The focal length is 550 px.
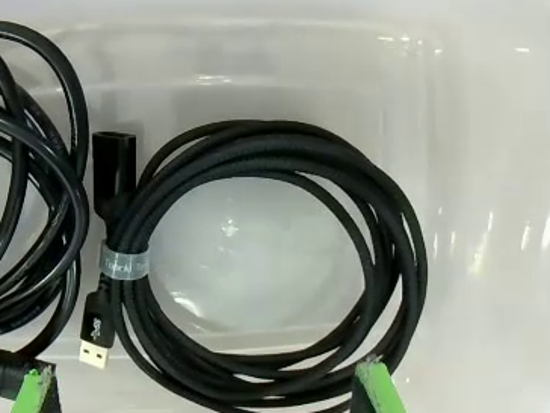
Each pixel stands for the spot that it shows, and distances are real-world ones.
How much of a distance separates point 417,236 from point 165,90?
0.111m

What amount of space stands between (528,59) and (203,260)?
15.9 centimetres

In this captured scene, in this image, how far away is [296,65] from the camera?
21.0 centimetres

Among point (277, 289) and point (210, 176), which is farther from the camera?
point (277, 289)

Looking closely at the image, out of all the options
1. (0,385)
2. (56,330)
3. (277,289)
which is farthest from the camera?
(277,289)

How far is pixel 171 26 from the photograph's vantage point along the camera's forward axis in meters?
0.192

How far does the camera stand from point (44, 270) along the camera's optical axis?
0.632ft

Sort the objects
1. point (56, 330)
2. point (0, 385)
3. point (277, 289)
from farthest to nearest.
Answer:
point (277, 289)
point (56, 330)
point (0, 385)

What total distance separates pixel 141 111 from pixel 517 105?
0.480ft

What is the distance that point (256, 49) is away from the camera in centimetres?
20.4

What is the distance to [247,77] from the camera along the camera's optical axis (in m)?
0.210

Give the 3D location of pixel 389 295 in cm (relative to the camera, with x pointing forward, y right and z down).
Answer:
(21.3, 4.6, 3.5)

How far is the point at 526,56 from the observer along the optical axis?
19.7 centimetres

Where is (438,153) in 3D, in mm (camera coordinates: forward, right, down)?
(219, 68, -22)

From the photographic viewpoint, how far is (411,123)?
0.724ft

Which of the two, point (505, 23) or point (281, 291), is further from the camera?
point (281, 291)

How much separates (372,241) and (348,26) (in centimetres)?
8.2

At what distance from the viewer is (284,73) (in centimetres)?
21.1

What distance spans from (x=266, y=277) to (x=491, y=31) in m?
0.141

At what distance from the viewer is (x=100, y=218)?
0.664ft

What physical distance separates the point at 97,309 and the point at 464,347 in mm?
166

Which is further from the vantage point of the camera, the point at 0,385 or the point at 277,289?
the point at 277,289

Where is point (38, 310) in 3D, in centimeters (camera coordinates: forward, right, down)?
(20.0, -9.3, 4.1)
